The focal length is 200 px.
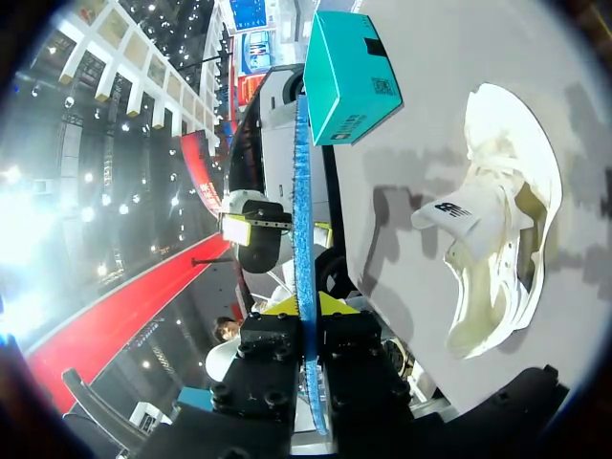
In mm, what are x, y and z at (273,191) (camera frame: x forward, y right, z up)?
(2559, -469, 363)

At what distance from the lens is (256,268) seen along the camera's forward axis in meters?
0.285

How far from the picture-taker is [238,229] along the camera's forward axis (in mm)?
193

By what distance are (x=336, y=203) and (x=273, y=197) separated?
82.3 cm

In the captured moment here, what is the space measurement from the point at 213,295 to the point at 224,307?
1.788ft

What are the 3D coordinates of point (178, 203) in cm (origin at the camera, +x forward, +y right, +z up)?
(506.4, -389.7, 49.6)

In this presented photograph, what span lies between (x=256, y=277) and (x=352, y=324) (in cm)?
271.1

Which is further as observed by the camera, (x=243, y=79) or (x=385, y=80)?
(x=243, y=79)

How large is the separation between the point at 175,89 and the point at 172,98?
390 mm

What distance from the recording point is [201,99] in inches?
205.27

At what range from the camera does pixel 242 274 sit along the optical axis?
2.662 m

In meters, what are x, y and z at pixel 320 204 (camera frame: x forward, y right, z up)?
(2.630, 0.133, 0.206)

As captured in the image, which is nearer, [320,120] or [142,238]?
[320,120]

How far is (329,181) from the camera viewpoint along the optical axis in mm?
2583

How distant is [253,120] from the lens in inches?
96.48

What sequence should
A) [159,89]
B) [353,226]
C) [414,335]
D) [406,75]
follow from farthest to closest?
1. [159,89]
2. [353,226]
3. [414,335]
4. [406,75]

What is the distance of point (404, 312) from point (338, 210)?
2218 mm

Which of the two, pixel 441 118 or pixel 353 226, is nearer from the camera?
pixel 441 118

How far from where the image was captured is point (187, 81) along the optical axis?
4786 millimetres

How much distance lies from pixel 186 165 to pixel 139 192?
1848 millimetres

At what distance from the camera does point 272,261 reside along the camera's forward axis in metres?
0.284

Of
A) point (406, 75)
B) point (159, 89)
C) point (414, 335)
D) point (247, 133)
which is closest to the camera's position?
point (406, 75)

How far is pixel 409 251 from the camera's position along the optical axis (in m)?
0.425
